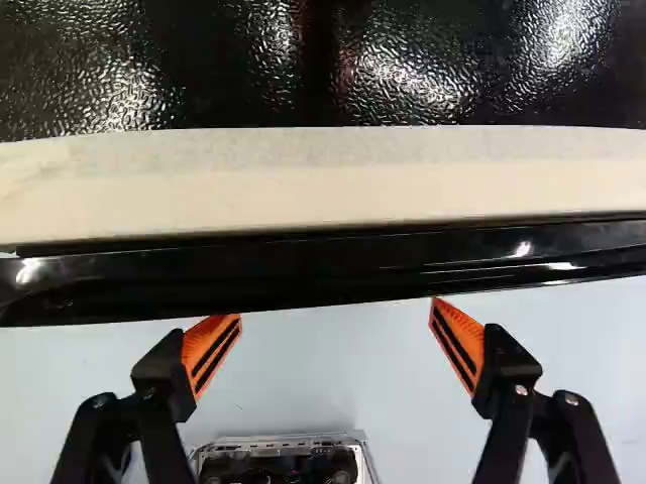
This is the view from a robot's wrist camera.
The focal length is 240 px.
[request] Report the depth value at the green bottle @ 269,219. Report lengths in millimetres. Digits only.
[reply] no green bottle visible
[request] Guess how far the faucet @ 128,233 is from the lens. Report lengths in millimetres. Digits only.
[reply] can't see any faucet
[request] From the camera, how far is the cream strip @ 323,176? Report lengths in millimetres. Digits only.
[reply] 119
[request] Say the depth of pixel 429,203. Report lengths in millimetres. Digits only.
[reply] 126
